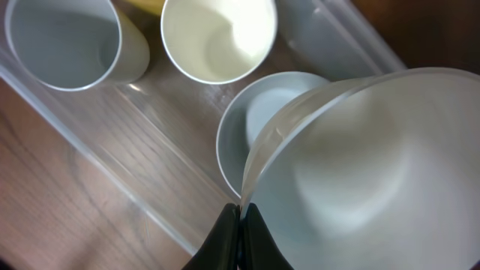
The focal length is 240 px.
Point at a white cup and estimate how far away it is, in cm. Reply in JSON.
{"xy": [219, 32], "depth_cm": 24.0}
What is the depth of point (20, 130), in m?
0.26
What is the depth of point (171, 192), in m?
0.27
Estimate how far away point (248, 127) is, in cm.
24.6
